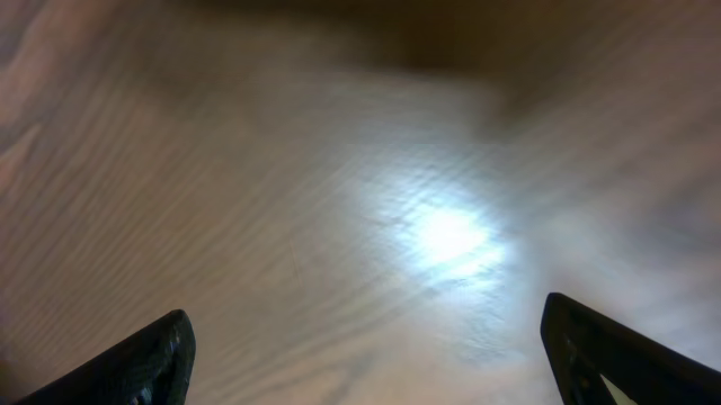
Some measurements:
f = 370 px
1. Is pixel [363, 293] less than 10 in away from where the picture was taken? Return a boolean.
True
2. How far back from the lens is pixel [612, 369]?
2.8 in
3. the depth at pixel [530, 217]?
5.7 in
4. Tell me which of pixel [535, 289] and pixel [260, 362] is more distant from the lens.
Pixel [260, 362]
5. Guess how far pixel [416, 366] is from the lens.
7.4 in
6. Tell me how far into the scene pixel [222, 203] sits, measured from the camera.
6.2 in
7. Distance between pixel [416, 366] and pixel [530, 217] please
3.9 in
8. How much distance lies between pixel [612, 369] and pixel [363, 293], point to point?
4.4 in
